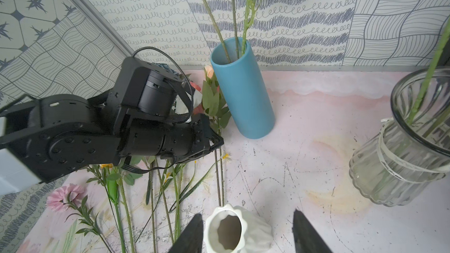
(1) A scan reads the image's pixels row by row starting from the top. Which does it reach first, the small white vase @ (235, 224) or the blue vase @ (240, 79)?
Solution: the blue vase
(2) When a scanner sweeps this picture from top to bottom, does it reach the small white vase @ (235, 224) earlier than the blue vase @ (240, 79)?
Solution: no
